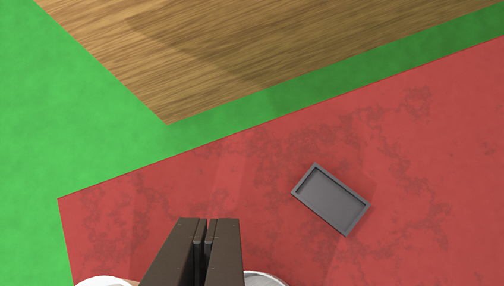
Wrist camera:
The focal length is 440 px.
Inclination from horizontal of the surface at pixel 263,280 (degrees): 0
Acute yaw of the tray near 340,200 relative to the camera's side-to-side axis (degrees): 40
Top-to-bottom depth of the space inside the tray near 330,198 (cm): 0.8
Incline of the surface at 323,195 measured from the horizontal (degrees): 0
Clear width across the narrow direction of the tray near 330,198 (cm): 3.3
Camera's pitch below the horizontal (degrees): 73
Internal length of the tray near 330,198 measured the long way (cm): 6.1
